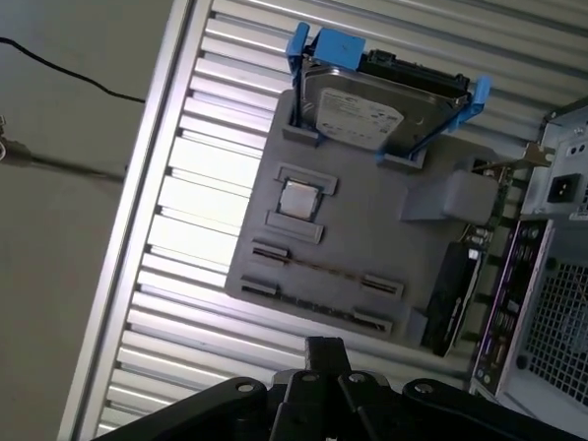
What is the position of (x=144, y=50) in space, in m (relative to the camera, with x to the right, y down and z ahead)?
(-0.458, -0.519, 1.196)

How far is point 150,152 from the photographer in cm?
38.3

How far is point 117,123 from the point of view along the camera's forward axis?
119.1 centimetres

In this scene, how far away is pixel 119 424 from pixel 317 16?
449 millimetres

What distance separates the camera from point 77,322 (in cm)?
118.5

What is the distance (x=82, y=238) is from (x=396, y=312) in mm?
1104

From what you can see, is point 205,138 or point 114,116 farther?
point 114,116

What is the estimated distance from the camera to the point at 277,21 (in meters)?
0.38

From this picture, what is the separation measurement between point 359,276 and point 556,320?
0.16 m

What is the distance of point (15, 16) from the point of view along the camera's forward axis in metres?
1.21

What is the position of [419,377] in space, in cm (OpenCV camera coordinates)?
(12.3, 15.5, 37.7)

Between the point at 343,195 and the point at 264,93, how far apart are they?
126 millimetres

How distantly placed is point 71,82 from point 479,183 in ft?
4.32

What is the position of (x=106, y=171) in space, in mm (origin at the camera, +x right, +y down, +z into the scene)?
(-570, -148, 1187)

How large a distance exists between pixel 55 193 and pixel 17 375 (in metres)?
0.59

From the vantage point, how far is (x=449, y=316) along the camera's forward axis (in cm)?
30.0

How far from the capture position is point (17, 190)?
1196mm

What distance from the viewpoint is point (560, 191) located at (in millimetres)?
339

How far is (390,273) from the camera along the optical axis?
370 millimetres

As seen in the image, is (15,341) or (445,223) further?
(15,341)

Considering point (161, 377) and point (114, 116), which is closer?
point (161, 377)
